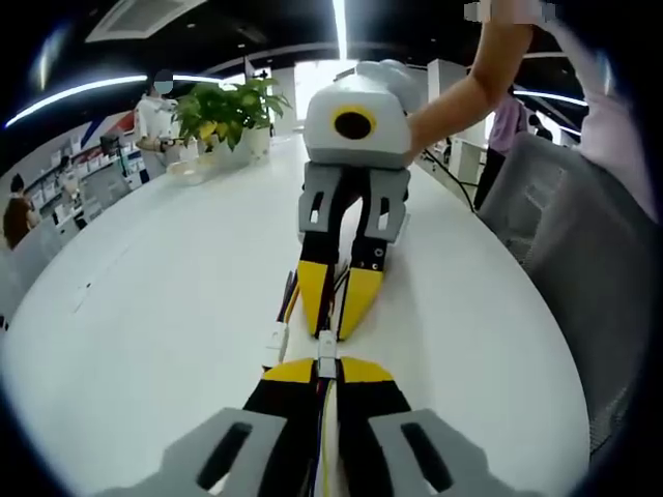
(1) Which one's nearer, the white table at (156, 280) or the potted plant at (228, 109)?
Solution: the white table
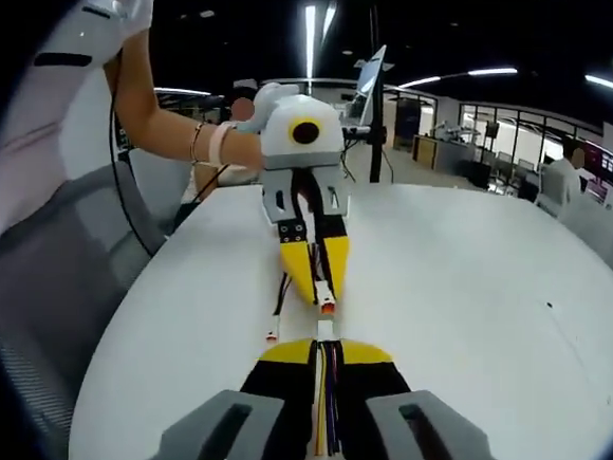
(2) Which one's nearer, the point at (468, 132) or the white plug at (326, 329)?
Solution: the white plug at (326, 329)
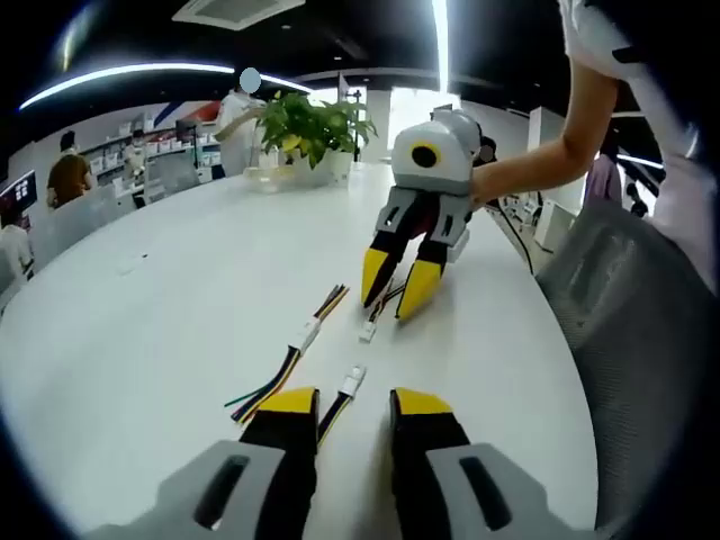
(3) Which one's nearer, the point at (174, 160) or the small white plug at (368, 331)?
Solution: the small white plug at (368, 331)
